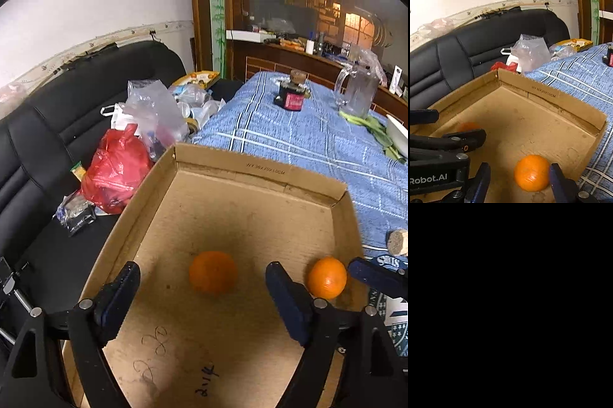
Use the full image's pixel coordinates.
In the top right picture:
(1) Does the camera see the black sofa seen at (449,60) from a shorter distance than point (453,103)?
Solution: no
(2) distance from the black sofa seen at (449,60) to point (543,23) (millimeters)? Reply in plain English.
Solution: The vector from the black sofa seen at (449,60) to point (543,23) has a length of 750mm.
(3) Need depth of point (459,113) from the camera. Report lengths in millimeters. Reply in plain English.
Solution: In camera coordinates, point (459,113) has a depth of 236mm.
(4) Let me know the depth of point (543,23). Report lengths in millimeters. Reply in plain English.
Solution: The camera sees point (543,23) at a depth of 1026mm.
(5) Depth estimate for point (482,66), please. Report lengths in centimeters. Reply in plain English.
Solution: Point (482,66) is at a depth of 93.2cm.
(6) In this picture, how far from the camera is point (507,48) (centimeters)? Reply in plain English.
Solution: Point (507,48) is at a depth of 95.4cm.
